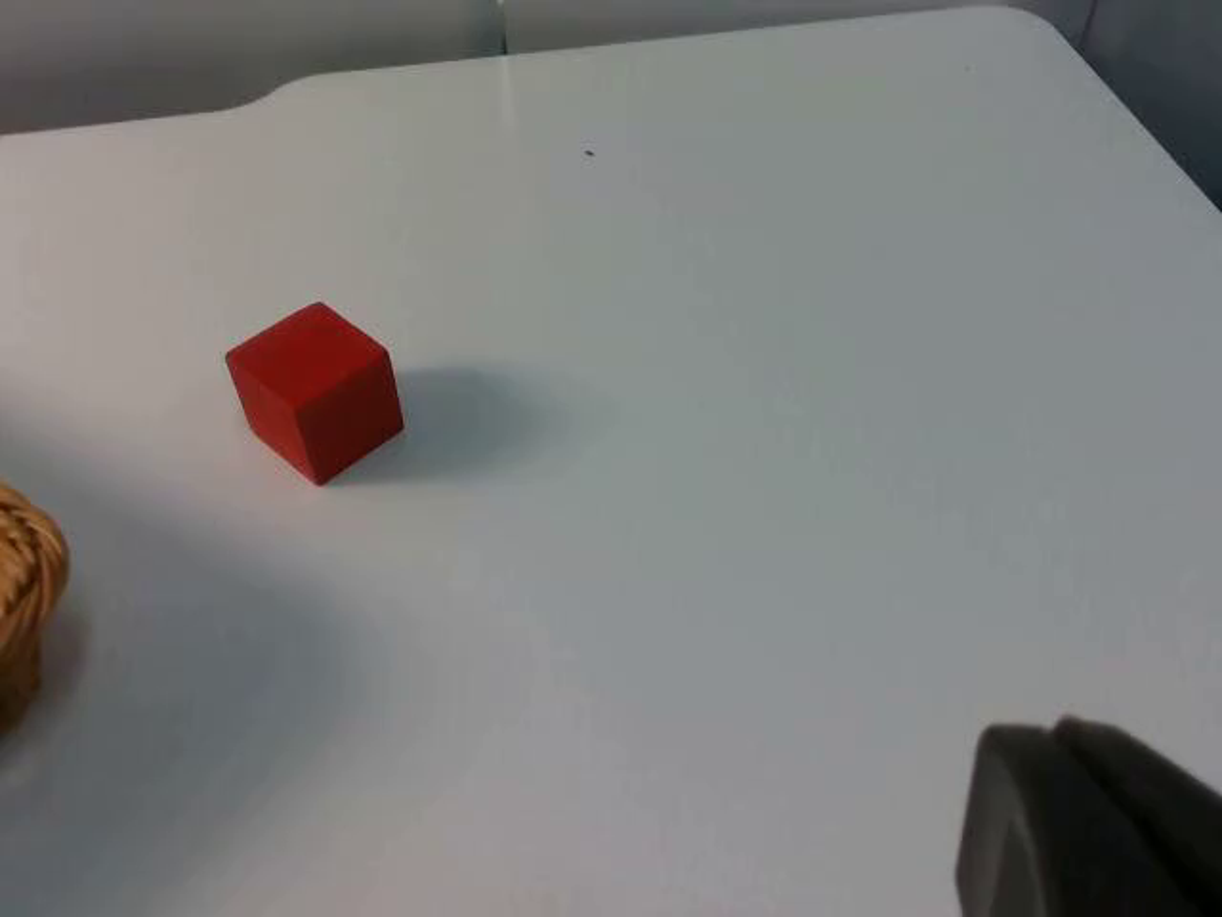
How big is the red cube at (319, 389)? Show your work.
Actual size ≈ 6.7 cm
Endpoints: (279, 321), (359, 458)
Size in the image = √((359 - 279)² + (458 - 321)²) = 159 px
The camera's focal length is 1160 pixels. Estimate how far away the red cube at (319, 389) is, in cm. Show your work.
Distance from the camera = focal length × actual size / size in the image = 1160 × 6.7 / 159 = 48.9 cm
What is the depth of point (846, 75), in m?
0.726
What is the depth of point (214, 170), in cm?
66.4
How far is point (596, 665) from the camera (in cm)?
44.8
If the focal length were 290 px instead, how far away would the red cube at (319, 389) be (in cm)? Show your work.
Distance from the camera = focal length × actual size / size in the image = 290 × 6.7 / 159 = 12.2 cm
